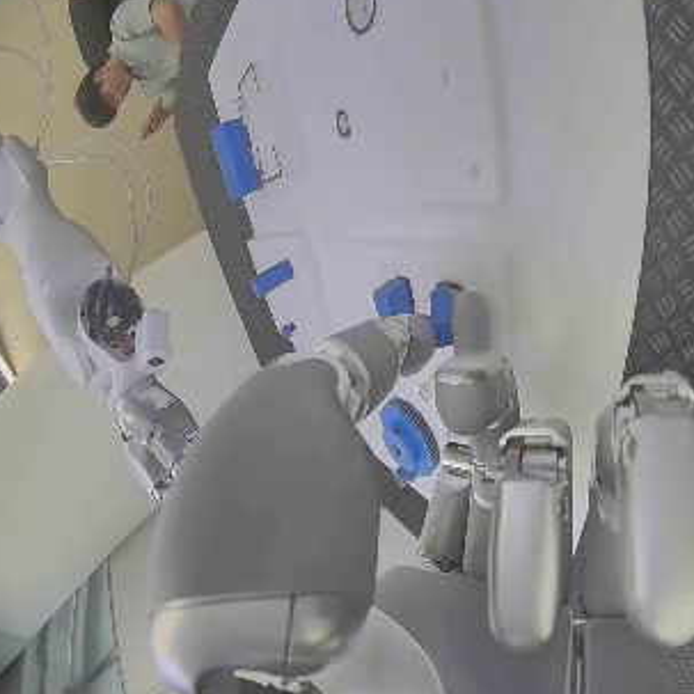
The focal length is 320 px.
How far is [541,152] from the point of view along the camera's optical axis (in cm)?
8.1

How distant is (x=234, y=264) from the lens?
1.739ft

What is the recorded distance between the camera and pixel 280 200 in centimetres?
26.3

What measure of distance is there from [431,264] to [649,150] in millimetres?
98

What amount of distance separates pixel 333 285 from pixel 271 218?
0.10 m

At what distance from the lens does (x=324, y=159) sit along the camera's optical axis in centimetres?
18.1

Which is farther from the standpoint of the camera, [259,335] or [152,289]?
[152,289]

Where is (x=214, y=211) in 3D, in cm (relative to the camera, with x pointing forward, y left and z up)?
(51.7, 23.7, 19.2)

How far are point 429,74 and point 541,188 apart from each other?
0.05 metres

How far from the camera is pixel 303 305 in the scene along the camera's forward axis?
0.952 feet

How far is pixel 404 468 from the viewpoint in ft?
0.78

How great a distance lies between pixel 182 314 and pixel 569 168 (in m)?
1.54

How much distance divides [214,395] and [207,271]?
493 millimetres

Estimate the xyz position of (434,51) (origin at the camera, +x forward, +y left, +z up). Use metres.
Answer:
(0.093, -0.027, 0.088)

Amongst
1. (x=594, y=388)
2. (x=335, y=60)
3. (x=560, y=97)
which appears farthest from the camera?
(x=335, y=60)

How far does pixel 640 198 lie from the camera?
0.06 m

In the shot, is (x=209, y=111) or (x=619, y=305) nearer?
(x=619, y=305)

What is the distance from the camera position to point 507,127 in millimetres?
87

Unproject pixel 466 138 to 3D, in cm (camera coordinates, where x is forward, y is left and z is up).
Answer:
(9.8, -4.0, 6.2)

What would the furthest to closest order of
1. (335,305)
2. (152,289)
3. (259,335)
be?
(152,289) > (259,335) > (335,305)

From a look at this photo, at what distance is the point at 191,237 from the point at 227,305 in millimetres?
321

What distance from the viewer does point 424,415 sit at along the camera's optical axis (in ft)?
0.70

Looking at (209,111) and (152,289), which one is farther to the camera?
(152,289)
